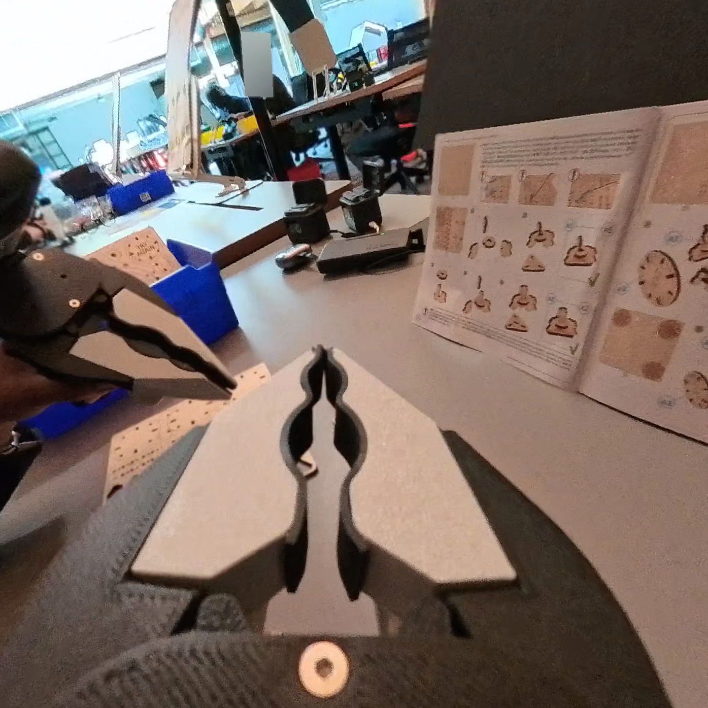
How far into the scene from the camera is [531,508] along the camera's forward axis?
0.249 ft

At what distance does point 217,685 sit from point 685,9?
13.76 inches

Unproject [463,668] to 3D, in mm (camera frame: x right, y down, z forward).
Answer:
(13, 39, 48)

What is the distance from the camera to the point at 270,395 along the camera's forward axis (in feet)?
0.342

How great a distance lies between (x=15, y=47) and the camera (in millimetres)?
4816

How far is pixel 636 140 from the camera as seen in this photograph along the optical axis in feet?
0.818

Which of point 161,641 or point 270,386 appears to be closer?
point 161,641

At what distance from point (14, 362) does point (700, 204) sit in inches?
16.61

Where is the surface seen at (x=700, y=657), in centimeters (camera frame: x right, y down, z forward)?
(14.0, 12.5, 16.7)

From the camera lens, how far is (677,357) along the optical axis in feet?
0.817

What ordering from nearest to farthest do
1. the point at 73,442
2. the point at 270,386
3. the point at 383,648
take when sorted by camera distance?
the point at 383,648, the point at 270,386, the point at 73,442

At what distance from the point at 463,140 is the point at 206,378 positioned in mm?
278

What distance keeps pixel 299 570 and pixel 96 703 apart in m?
0.037

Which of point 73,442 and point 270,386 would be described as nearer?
point 270,386

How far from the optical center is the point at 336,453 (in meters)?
0.313

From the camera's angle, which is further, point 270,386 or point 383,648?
point 270,386

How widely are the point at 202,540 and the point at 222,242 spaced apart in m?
0.835

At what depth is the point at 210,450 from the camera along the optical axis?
85 mm

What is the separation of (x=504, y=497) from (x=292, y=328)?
17.47 inches

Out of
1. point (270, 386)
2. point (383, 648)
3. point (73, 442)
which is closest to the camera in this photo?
point (383, 648)

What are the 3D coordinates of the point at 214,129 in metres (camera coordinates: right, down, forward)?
(-1.531, -2.378, 4.510)

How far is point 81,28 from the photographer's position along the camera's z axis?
5.086 meters

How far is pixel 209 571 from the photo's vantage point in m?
0.060
